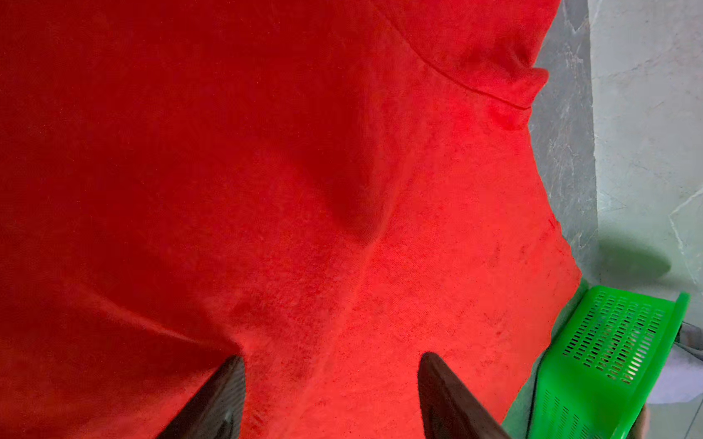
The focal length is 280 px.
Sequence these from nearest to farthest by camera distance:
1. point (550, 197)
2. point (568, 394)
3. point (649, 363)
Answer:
point (550, 197), point (649, 363), point (568, 394)

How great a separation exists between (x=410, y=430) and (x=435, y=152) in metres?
0.174

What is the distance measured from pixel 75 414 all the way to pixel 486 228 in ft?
0.651

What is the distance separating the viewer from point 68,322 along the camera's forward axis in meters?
0.064

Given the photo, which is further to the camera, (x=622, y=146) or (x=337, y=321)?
(x=622, y=146)

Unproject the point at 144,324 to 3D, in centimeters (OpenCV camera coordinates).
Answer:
(-5.8, 2.8, 7.5)

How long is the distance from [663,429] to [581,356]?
421 millimetres

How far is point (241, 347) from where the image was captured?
9.3cm

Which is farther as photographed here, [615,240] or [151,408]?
[615,240]

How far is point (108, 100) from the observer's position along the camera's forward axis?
5.7 cm

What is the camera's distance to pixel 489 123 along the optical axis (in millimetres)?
143

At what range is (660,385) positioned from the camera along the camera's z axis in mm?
493

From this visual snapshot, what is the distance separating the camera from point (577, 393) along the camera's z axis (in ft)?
1.280

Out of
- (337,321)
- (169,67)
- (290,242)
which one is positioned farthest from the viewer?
(337,321)

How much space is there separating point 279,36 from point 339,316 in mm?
95

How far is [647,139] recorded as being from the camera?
0.286 metres

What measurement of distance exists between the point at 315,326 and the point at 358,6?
0.104 meters

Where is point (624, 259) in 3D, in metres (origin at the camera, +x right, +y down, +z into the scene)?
(0.455, 0.062, 0.503)

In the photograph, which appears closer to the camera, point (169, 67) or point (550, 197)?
point (169, 67)

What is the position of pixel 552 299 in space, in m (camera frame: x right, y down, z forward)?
(0.237, 0.088, 0.350)

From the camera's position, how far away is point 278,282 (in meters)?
0.095

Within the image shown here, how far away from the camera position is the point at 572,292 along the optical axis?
0.404 metres

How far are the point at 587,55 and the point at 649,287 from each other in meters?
0.542
